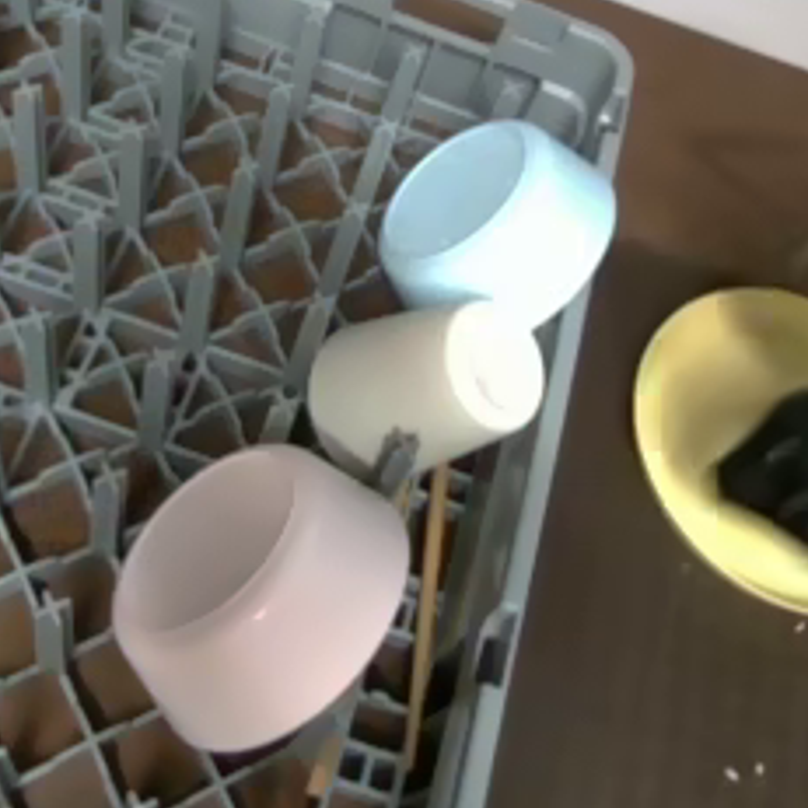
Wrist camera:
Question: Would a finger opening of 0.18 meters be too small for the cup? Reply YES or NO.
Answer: NO

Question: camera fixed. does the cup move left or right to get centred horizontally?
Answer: right

